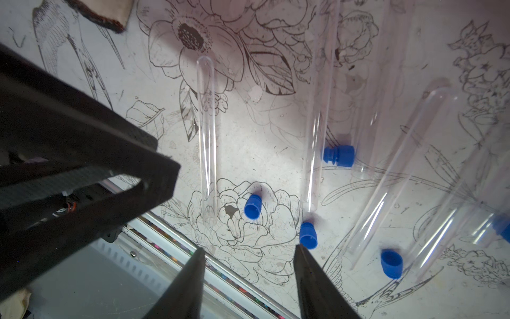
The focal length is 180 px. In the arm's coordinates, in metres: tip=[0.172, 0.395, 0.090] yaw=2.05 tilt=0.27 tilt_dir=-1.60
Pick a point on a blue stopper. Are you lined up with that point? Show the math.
Blue stopper: pixel (254, 203)
Where the gripper would land: (272, 184)
Offset right in the picture ≈ -0.014 m
Offset up in the picture ≈ -0.009 m
Picture right, in the arm's axes = (cos(yaw), sin(yaw)) = (cos(2.05), sin(2.05)) = (-0.461, 0.887)
Picture up, in the arm's axes = (-sin(yaw), cos(yaw)) = (-0.887, -0.461)
Move = offset right × picture right + offset up × picture up = -0.014 × (-0.461, 0.887) + (-0.009) × (-0.887, -0.461) = (0.014, -0.008) m
Target = tip + move = (0.172, 0.395) + (0.014, -0.008) = (0.186, 0.387) m
Distance to move = √(0.014² + (-0.008)²) = 0.016 m
Lined up (within 0.02 m)? 0.016 < 0.02, so yes
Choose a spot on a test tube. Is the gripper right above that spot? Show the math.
Test tube: pixel (324, 27)
Where the gripper would land: (272, 184)
Offset right in the picture ≈ 0.030 m
Offset up in the picture ≈ 0.117 m
Picture right, in the arm's axes = (cos(yaw), sin(yaw)) = (cos(2.05), sin(2.05)) = (-0.461, 0.887)
Picture up, in the arm's axes = (-sin(yaw), cos(yaw)) = (-0.887, -0.461)
Move = offset right × picture right + offset up × picture up = 0.030 × (-0.461, 0.887) + 0.117 × (-0.887, -0.461) = (-0.118, -0.027) m
Target = tip + move = (0.172, 0.395) + (-0.118, -0.027) = (0.054, 0.368) m
Distance to move = √((-0.118)² + (-0.027)²) = 0.121 m
Lined up (within 0.02 m)? 0.121 ≥ 0.02, so no
